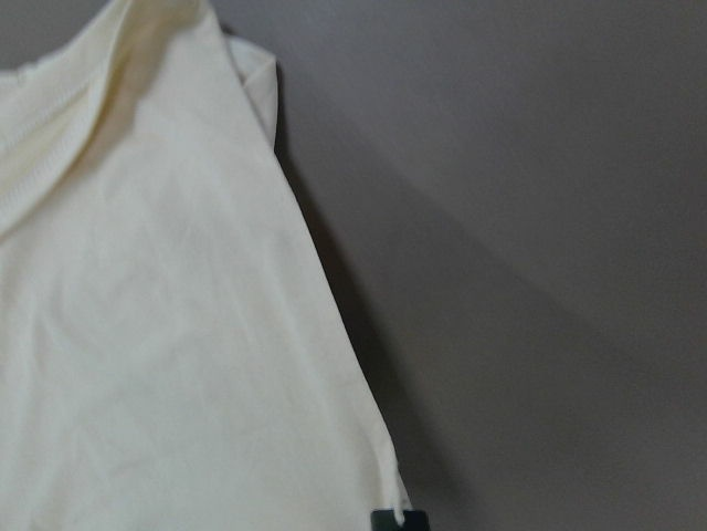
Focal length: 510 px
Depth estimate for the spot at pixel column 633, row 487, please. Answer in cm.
19.4cm.
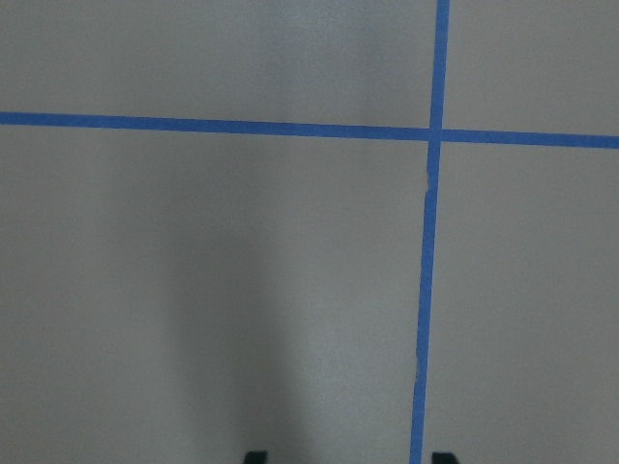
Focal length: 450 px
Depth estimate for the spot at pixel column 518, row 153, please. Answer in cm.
35.5cm.
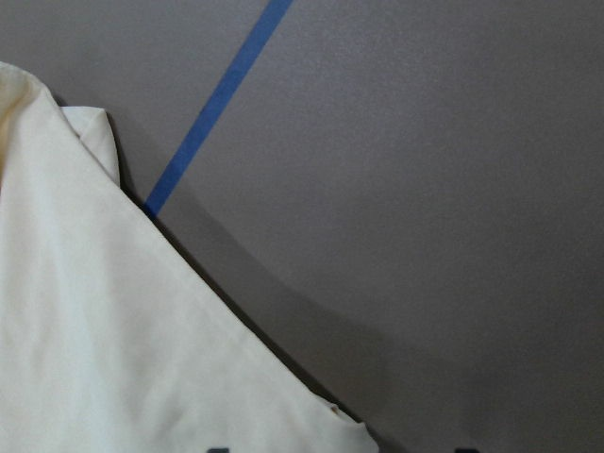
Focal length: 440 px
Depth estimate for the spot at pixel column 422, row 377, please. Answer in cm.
16.0cm.
